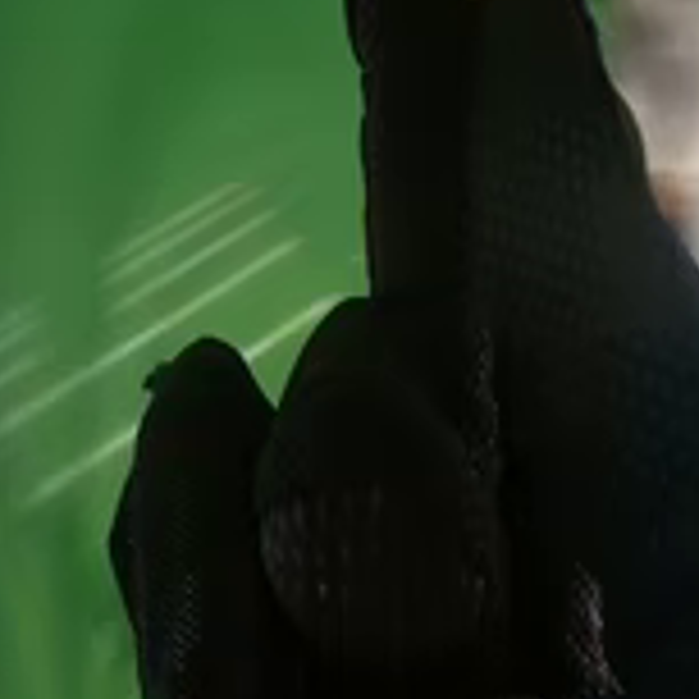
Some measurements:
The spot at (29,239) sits 117 cm from the camera.
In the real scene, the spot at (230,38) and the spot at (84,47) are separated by 29 cm, point to point.
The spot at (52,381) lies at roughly 122 cm from the camera.
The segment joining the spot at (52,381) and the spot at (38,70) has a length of 38 cm.
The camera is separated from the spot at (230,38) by 116 cm.
